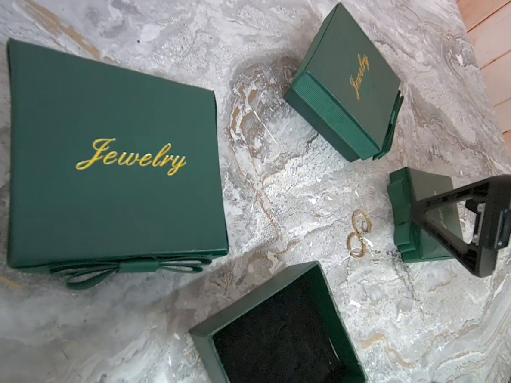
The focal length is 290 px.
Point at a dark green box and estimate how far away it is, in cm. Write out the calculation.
Position in the image: (119, 199)
Edge pixels: (117, 67), (117, 271)
Apparent span = 271 − 67 = 204 px
Actual span ≈ 8.6 cm
Depth = focal length × actual span ÷ apparent span = 290 × 8.6 ÷ 204 = 12.2 cm
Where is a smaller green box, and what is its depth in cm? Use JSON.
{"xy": [414, 184], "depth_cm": 26.9}
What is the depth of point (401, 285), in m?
0.272
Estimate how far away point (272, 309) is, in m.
0.181
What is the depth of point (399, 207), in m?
0.273
